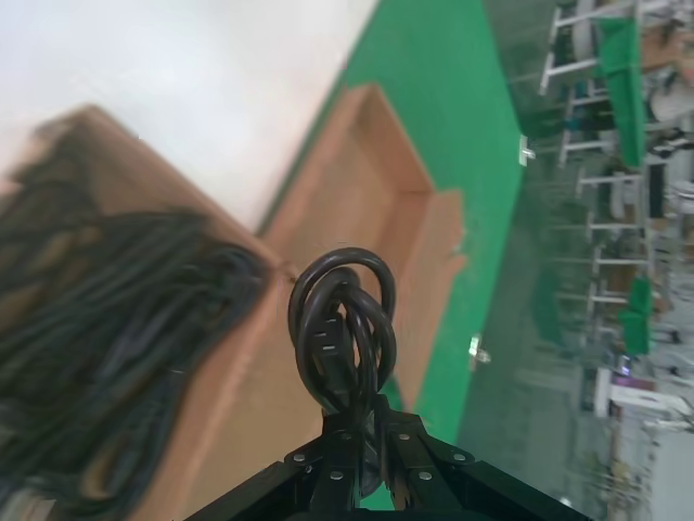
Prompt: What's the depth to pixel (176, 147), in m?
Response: Pixel (176, 147) is at a depth of 0.331 m.

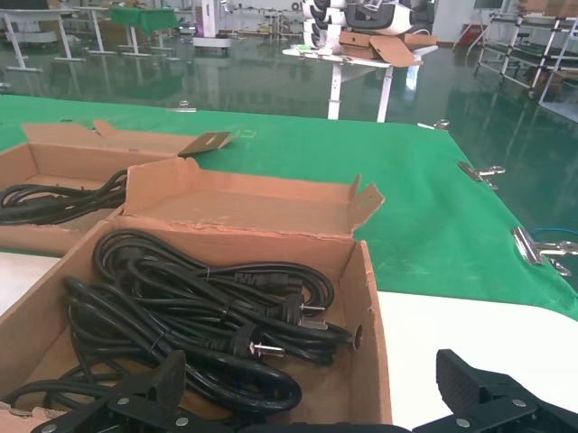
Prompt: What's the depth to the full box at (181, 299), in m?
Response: The full box at (181, 299) is at a depth of 0.277 m.

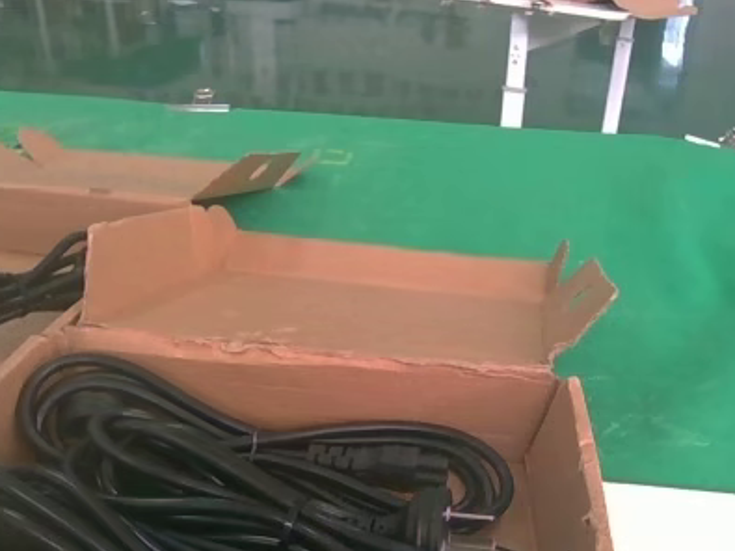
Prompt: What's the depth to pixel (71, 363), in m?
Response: Pixel (71, 363) is at a depth of 0.332 m.

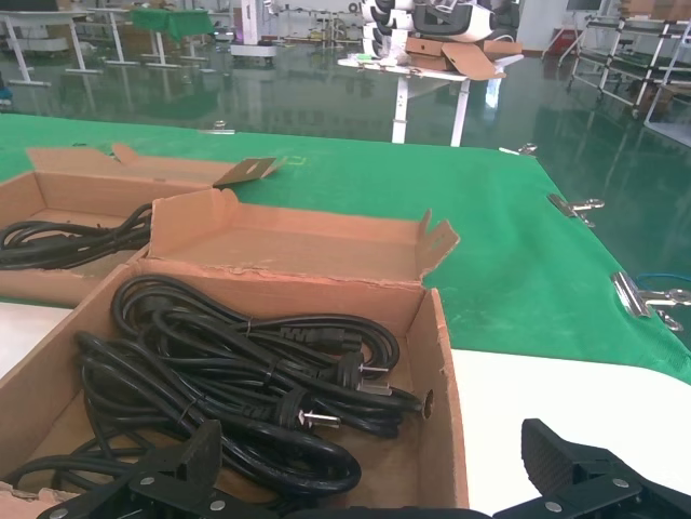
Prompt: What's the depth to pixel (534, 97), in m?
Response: Pixel (534, 97) is at a depth of 4.351 m.

